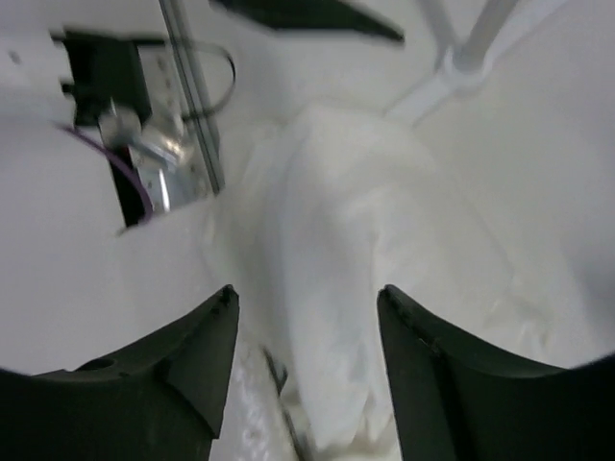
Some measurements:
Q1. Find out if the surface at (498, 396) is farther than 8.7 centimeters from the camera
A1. Nope

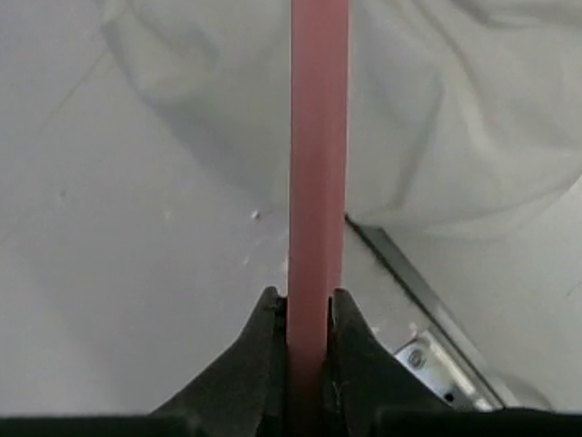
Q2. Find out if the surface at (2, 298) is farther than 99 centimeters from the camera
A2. Nope

